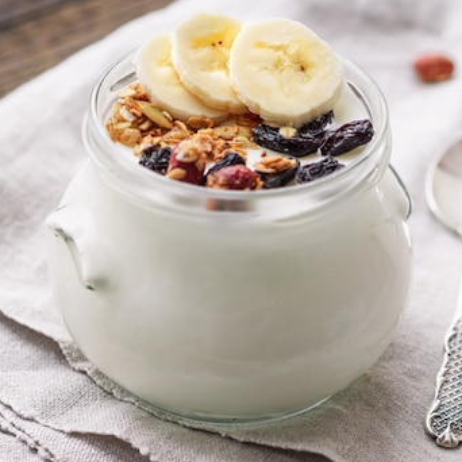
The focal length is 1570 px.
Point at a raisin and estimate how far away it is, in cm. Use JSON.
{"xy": [284, 142], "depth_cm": 40.0}
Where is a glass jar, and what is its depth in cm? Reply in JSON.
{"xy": [231, 274], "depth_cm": 38.7}
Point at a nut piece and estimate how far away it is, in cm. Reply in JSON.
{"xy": [233, 178], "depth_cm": 38.5}
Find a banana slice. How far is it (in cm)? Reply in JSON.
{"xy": [285, 72], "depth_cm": 40.9}
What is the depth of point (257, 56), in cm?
41.0
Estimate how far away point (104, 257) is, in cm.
40.2
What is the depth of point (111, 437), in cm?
42.0
